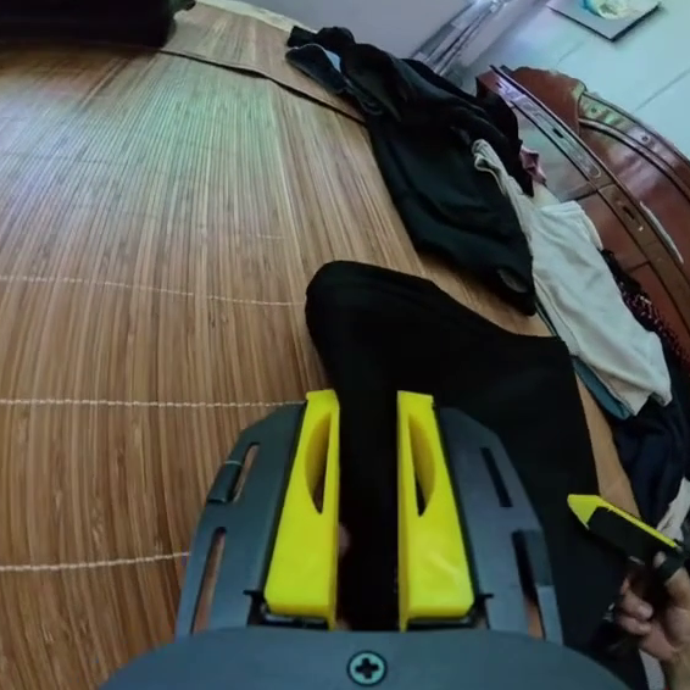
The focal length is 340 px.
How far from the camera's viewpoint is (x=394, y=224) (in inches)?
15.34

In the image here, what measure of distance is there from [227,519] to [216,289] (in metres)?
0.16

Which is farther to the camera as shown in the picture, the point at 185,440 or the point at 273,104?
the point at 273,104

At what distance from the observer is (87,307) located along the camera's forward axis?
6.10 inches

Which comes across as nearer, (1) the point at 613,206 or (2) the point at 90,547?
(2) the point at 90,547

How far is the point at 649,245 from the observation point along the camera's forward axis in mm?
907

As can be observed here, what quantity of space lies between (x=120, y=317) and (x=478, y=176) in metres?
0.58

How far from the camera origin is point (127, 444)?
0.438 ft

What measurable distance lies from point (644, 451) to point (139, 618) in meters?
0.73

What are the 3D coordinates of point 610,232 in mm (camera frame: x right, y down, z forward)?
(962, -460, 1019)

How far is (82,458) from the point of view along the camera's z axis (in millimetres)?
119

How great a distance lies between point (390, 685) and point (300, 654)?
16mm

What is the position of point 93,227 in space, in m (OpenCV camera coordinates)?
(-0.158, -0.080, 0.181)

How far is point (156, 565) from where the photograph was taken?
0.11 meters

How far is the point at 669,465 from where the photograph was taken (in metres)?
0.44

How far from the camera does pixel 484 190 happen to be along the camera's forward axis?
0.52 metres

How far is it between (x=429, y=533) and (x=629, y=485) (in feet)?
2.08

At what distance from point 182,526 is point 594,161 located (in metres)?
1.71

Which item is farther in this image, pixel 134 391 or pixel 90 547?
pixel 134 391

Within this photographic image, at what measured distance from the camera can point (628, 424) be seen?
48.9 centimetres

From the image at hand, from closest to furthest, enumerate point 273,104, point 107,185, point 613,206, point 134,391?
1. point 134,391
2. point 107,185
3. point 273,104
4. point 613,206

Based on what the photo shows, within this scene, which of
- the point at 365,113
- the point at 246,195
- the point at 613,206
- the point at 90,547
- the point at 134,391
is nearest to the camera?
the point at 90,547

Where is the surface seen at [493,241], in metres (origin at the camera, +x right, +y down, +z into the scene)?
(0.205, -0.151, 0.451)
